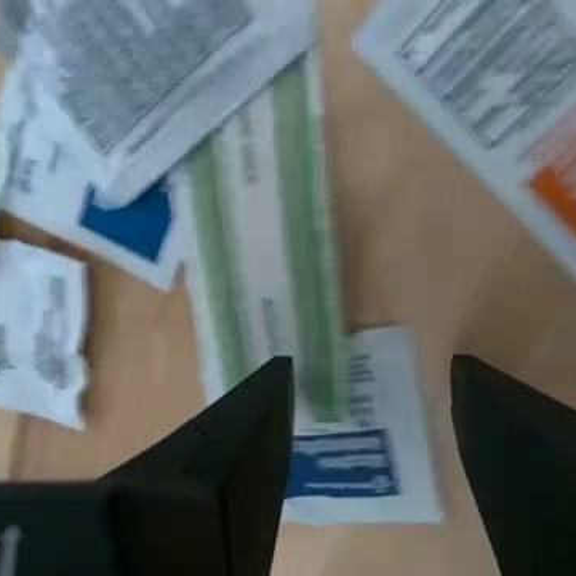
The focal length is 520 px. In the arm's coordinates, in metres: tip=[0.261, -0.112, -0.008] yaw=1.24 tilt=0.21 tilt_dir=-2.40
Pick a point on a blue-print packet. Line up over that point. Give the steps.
Blue-print packet: pixel (357, 452)
Where the gripper would land: (377, 379)
Gap right in the image ≈ -0.005 m
Gap up in the image ≈ -0.019 m
Image right, in the arm's axes = (cos(yaw), sin(yaw)) = (cos(1.24), sin(1.24)) = (0.325, 0.946)
Image up, in the arm's axes = (-sin(yaw), cos(yaw)) = (-0.946, 0.325)
Move = gap right × image right + gap up × image up = -0.005 × (0.325, 0.946) + (-0.019) × (-0.946, 0.325) = (0.016, -0.011) m
Goal = tip + move = (0.261, -0.112) + (0.016, -0.011) = (0.277, -0.123) m
Length of the move = √(0.016² + (-0.011)²) = 0.019 m
Lined up before moving (within 0.02 m)? 0.019 < 0.02, so yes
